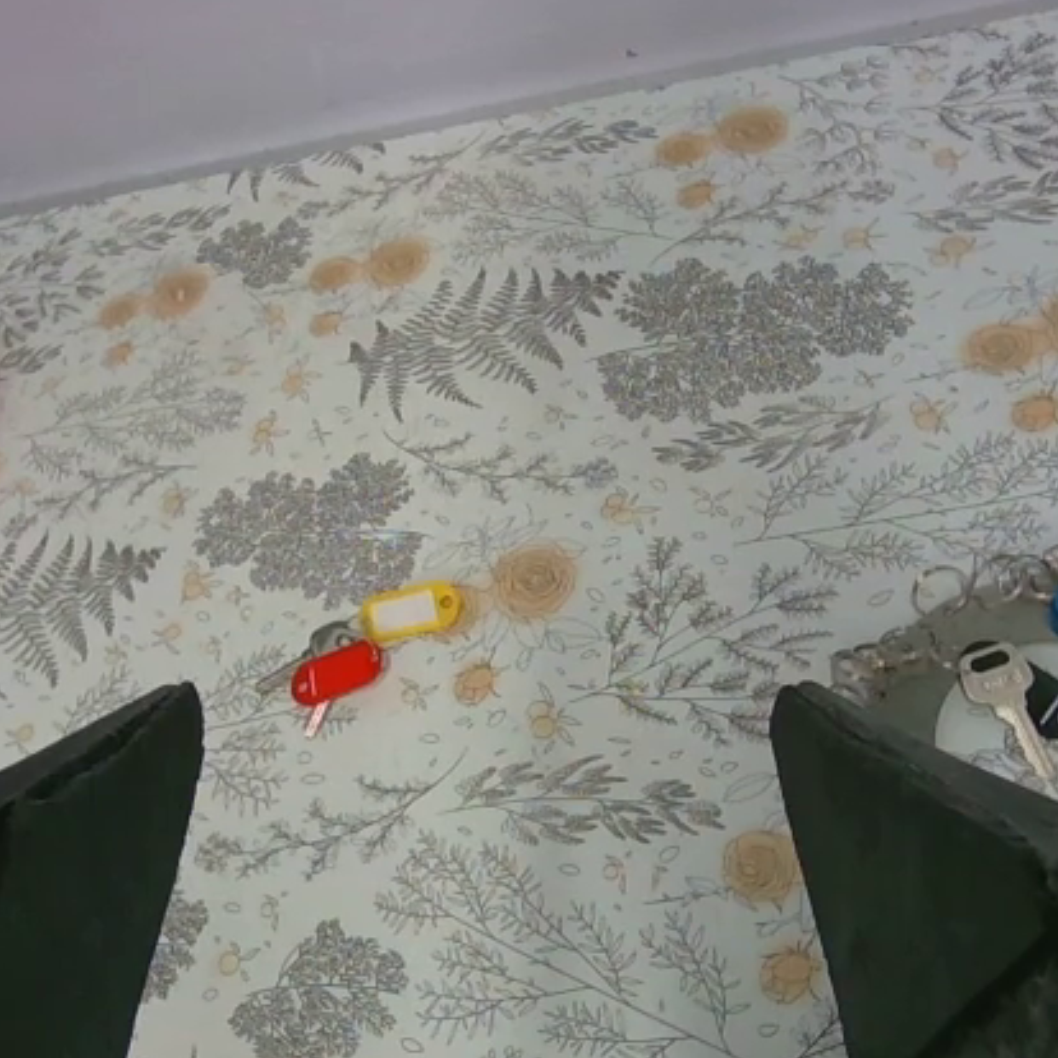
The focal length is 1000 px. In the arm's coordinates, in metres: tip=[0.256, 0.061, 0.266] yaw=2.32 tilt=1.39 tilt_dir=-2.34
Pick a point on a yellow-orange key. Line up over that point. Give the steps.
Yellow-orange key: pixel (430, 606)
Going straight down, the gripper lands at: (685, 966)
Gap right in the image: about -0.101 m
Gap up in the image: about 0.160 m
Image right, in the arm's axes = (cos(yaw), sin(yaw)) = (cos(2.32), sin(2.32)) = (-0.681, 0.732)
Image up, in the arm's axes = (-sin(yaw), cos(yaw)) = (-0.732, -0.681)
Move = gap right * image right + gap up * image up = -0.101 * (-0.681, 0.732) + 0.160 * (-0.732, -0.681) = (-0.048, -0.183) m
Goal = tip + move = (0.256, 0.061) + (-0.048, -0.183) = (0.208, -0.122) m
Length of the move = sqrt((-0.048)^2 + (-0.183)^2) = 0.189 m
Lined up before moving (within 0.02 m)? 0.189 >= 0.02, so no
